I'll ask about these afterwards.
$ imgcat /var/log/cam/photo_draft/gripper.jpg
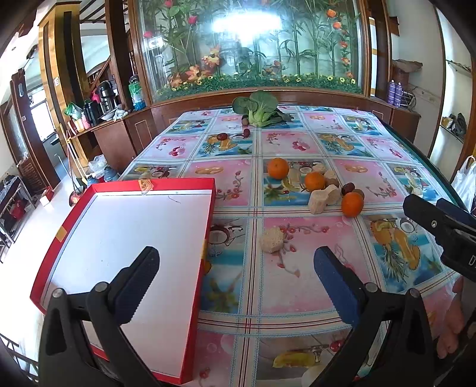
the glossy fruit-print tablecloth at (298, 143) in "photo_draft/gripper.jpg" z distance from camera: 0.39 metres
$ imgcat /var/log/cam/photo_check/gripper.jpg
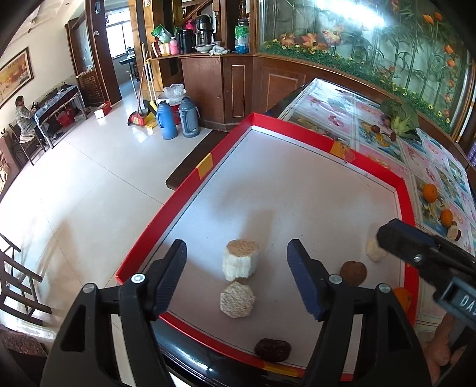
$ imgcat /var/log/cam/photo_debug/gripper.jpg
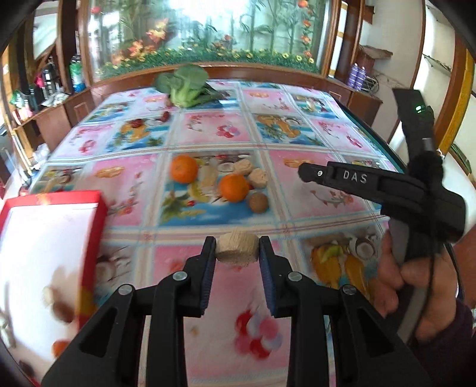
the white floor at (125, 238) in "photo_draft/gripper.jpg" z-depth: 0.22 metres
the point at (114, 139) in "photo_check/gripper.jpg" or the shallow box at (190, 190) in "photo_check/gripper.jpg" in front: the shallow box at (190, 190) in "photo_check/gripper.jpg"
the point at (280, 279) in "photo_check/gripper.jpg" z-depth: 0.14 metres
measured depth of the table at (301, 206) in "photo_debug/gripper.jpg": 0.21 metres
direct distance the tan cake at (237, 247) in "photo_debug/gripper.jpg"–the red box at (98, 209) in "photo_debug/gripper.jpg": 0.16 metres
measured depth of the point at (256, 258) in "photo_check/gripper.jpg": 0.13 metres
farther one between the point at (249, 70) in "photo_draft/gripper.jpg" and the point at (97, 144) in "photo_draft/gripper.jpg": the point at (97, 144) in "photo_draft/gripper.jpg"
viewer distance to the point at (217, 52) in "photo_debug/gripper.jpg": 0.96 metres
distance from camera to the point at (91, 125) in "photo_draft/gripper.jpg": 1.19 metres
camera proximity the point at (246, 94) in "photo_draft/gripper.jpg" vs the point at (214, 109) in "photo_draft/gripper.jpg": the point at (214, 109) in "photo_draft/gripper.jpg"
